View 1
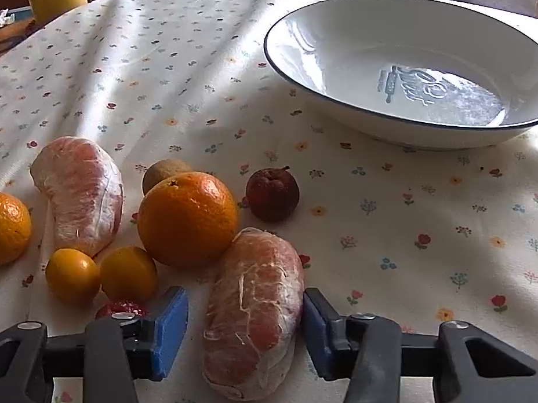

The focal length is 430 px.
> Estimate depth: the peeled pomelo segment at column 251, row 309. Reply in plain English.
147 mm or so.
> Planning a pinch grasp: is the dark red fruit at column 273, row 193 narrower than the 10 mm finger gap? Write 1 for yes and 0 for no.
0
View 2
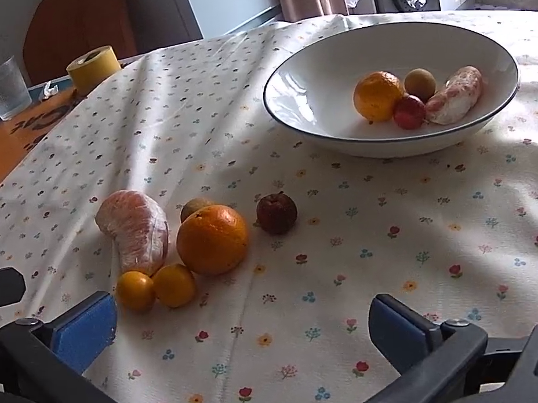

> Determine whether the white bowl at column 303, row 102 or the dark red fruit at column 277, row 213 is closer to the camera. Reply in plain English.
Closer: the dark red fruit
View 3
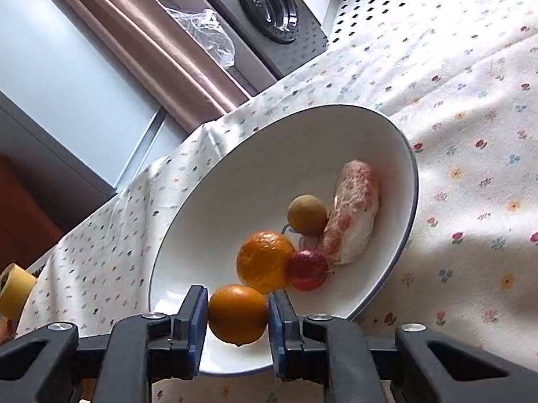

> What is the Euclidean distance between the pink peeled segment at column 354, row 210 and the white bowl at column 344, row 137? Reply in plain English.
approx 71 mm
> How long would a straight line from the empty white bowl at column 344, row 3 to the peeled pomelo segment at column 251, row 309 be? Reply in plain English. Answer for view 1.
~276 mm
